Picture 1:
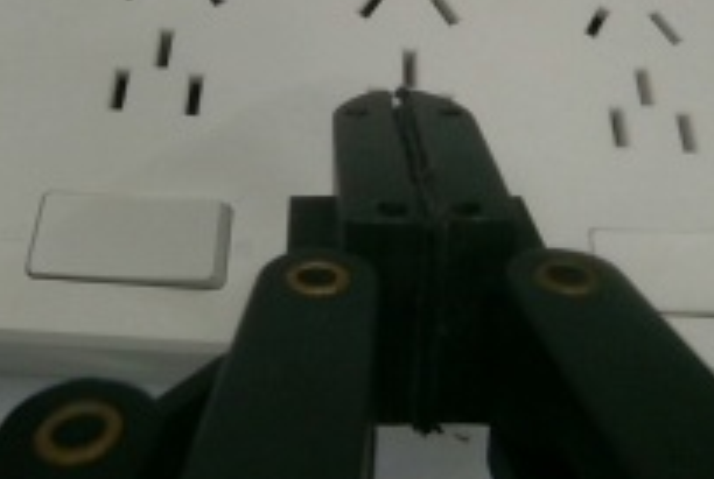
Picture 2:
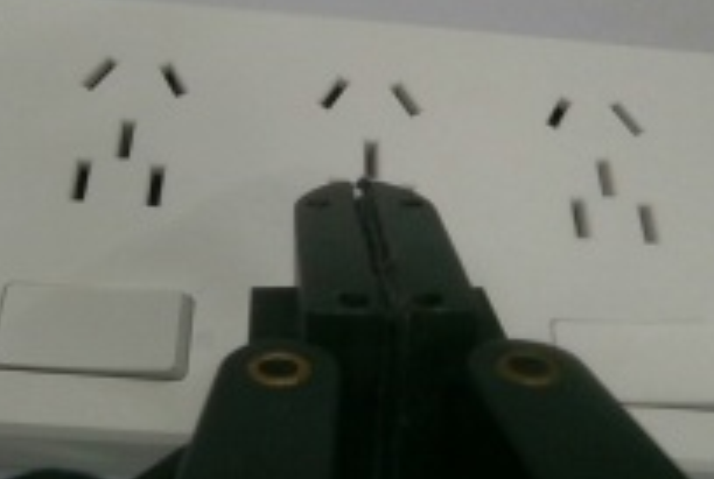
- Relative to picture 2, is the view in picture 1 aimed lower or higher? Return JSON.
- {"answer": "lower"}
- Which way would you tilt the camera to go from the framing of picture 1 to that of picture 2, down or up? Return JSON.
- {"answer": "up"}
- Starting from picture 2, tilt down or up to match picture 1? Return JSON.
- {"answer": "down"}
